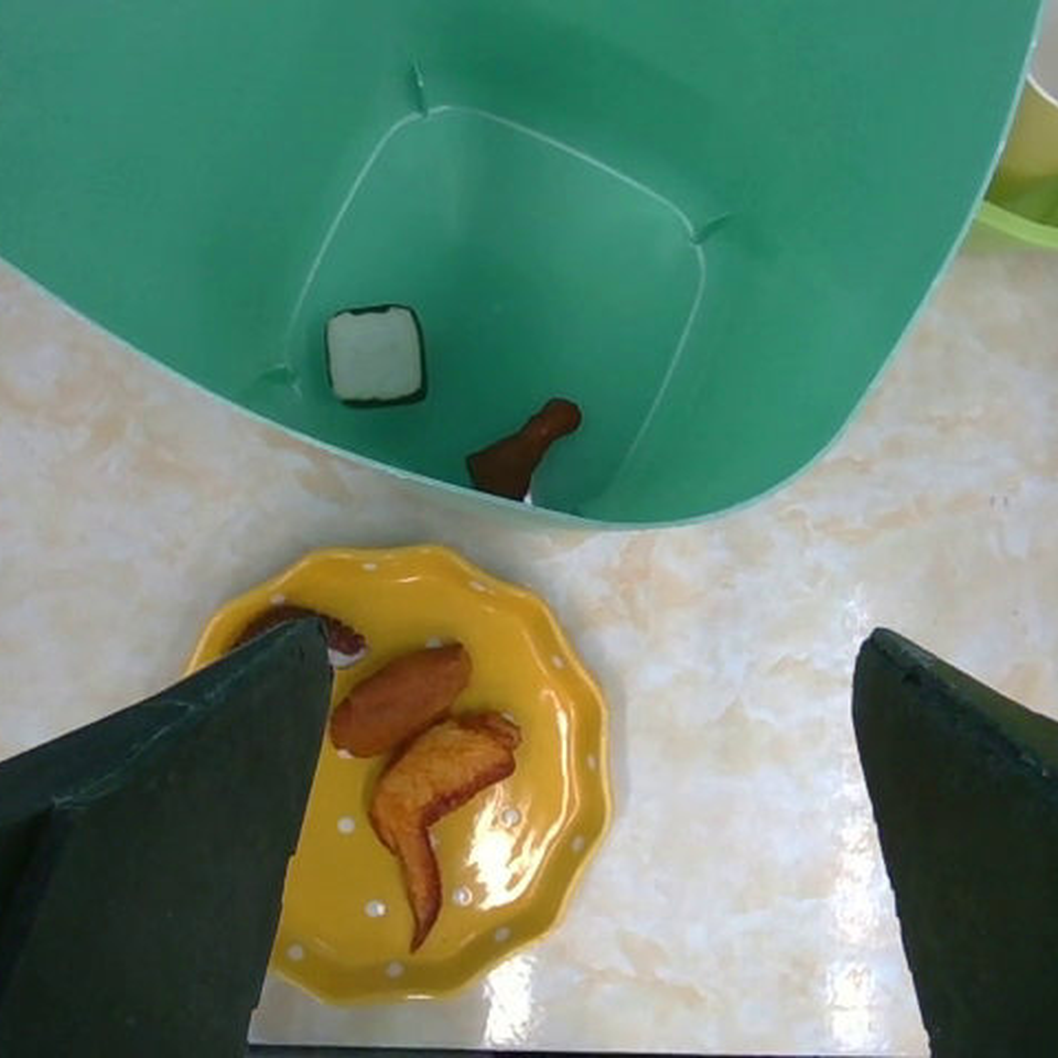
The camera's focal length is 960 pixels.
Query: To put the green bin at pixel 653,186 where the yellow plate at pixel 406,594 is, should it go right or left in the photo?
Result: left
Query: The green bin at pixel 653,186 doesn't move. Which way, right or left, does the small white cube at pixel 375,336 need to travel in the image to reach it?
Result: right
Query: Would the small white cube at pixel 375,336 turn out too wide for fingers spreading to 2 cm? Yes or no?
Result: yes
Query: Which way in the image, up or down, should the robot move the green bin at pixel 653,186 to put it at the yellow plate at pixel 406,594?
Result: down
